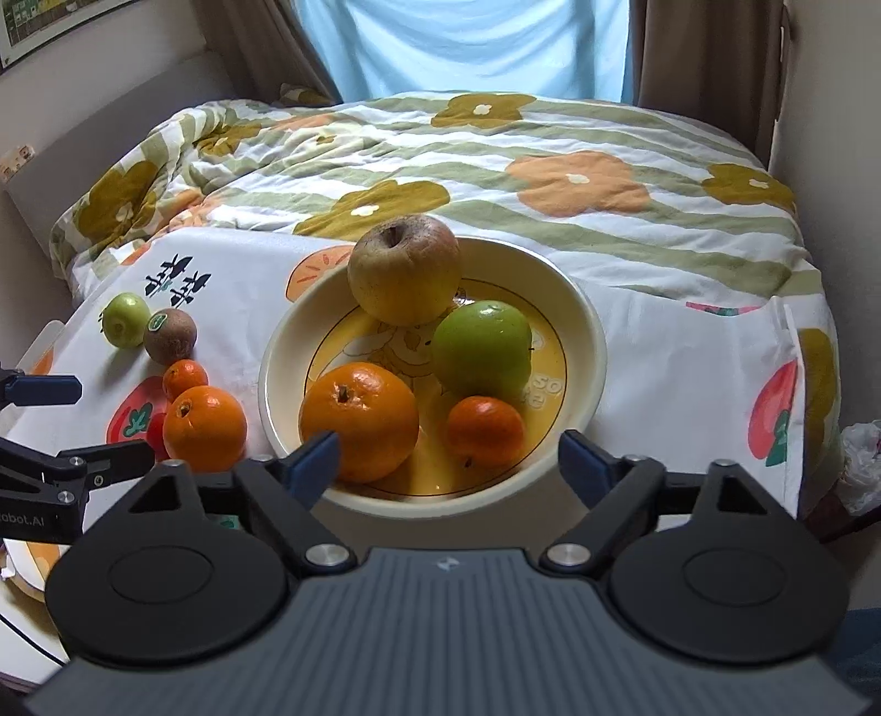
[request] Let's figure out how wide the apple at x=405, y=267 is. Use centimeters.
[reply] 6.9
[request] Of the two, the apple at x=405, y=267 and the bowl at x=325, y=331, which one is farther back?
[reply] bowl
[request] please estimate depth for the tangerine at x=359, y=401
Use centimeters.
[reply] 18.2
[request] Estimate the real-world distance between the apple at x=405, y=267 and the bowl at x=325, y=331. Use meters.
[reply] 0.085
